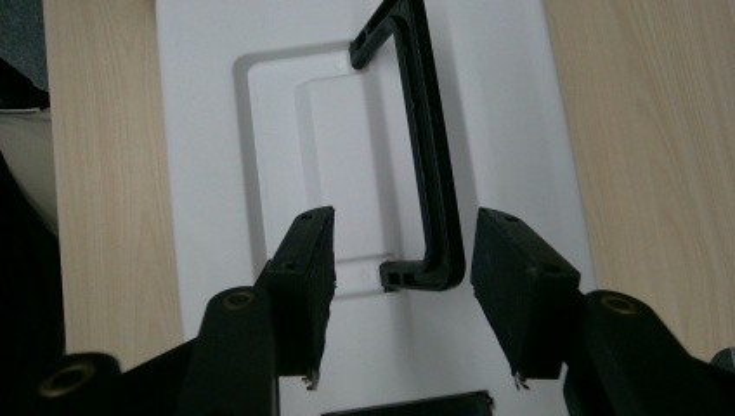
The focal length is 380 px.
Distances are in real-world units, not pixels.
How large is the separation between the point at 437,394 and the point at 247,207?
4.35 inches

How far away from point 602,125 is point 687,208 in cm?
9.6

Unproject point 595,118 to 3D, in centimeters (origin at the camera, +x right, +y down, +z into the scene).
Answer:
(19.0, -7.4, 31.2)

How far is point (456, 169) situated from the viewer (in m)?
0.159

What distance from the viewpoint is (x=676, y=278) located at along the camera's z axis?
0.992 ft

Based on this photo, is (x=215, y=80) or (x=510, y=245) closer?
(x=510, y=245)

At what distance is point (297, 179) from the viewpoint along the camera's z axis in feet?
0.540

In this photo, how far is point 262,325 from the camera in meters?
0.063

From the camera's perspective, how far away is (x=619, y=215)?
1.004ft

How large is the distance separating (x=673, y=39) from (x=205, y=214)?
0.393m

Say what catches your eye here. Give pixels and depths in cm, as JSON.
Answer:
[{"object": "handle", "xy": [434, 174], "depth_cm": 10.5}]

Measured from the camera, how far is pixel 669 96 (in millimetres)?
314

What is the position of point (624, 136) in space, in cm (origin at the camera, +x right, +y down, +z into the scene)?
(21.5, -6.0, 31.1)

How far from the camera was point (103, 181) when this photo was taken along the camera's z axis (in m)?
0.307

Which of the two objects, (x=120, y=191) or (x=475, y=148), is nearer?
(x=475, y=148)

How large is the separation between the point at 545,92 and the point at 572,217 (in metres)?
0.054

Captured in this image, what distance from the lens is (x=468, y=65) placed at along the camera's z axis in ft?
0.529

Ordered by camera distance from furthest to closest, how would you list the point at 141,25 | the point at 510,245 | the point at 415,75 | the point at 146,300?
the point at 141,25, the point at 146,300, the point at 415,75, the point at 510,245
